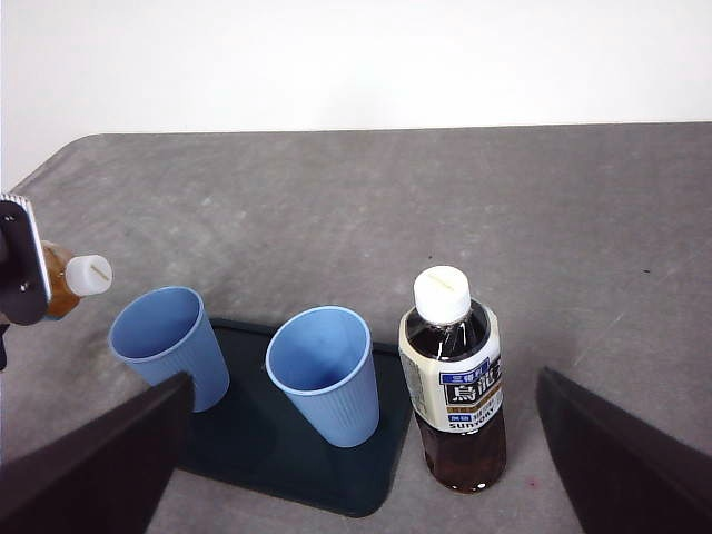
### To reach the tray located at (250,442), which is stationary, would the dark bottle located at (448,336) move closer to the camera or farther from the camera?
farther

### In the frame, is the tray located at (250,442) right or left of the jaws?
left

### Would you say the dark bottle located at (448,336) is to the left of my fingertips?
No

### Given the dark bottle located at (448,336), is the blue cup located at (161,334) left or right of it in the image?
left

